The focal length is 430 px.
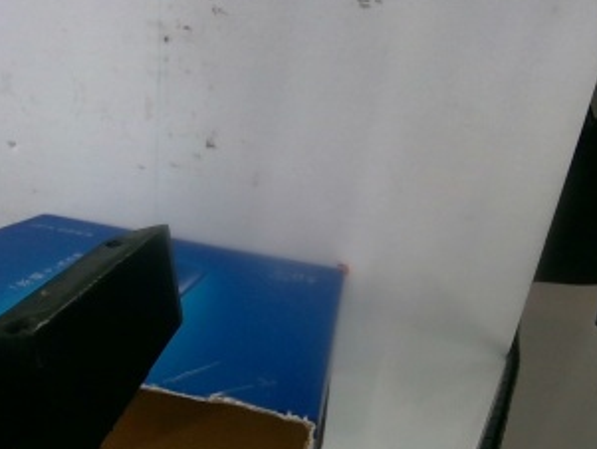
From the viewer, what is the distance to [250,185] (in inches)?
12.72

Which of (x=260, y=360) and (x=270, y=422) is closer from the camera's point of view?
(x=260, y=360)

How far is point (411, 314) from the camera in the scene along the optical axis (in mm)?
331

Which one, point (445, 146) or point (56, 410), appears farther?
point (445, 146)

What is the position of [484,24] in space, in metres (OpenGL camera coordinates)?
(0.120, 0.129, -0.265)

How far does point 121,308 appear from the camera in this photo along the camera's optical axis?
82 millimetres

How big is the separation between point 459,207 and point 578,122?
97mm

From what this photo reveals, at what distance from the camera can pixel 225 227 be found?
1.104 ft

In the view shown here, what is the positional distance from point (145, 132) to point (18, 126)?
98 mm

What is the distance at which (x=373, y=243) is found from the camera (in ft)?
1.048

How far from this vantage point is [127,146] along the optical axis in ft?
1.084

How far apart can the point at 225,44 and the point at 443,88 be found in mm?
151

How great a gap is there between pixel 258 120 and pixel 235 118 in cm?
1.7

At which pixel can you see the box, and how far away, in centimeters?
[252,322], 24.7 centimeters

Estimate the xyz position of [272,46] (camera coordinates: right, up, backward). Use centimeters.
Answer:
(-1.7, 12.0, -29.2)

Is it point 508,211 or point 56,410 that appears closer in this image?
point 56,410

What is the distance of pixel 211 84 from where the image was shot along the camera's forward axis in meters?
0.306

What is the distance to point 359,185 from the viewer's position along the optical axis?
0.309m
